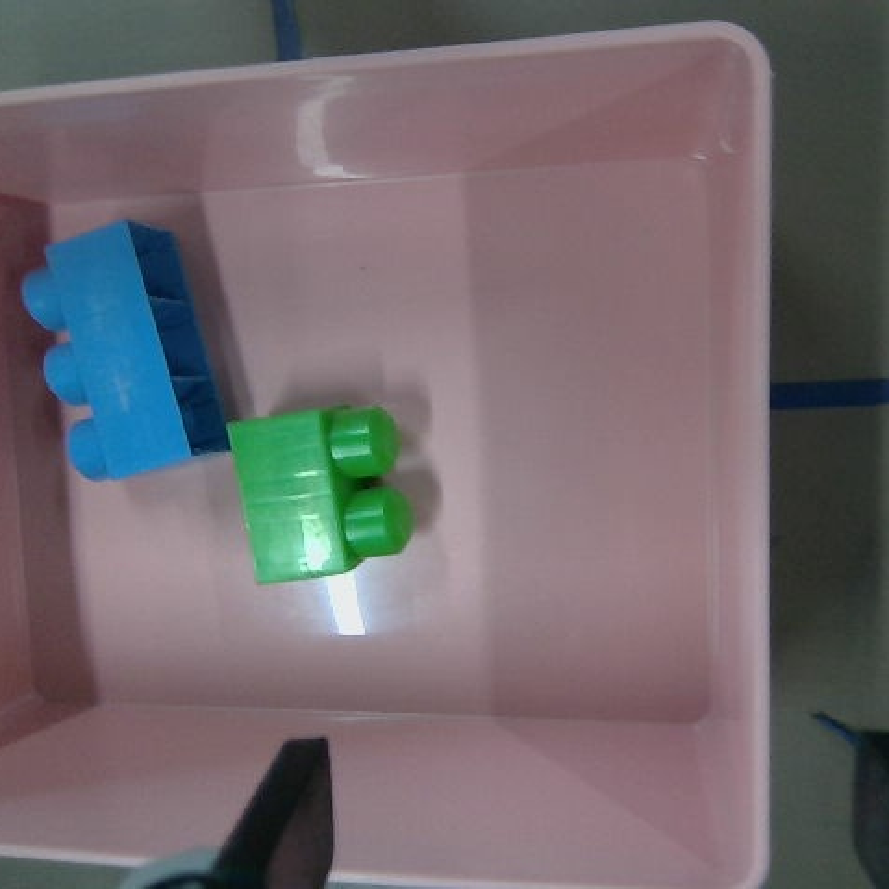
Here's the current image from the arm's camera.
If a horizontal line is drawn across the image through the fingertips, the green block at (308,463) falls above it.
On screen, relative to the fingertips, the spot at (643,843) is lower.
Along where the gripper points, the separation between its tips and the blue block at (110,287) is 183 mm.
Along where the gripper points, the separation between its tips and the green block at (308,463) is 166 mm.
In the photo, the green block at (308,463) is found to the left of the gripper.
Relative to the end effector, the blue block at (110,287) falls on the left.
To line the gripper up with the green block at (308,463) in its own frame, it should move 93 mm left and 32 mm up.
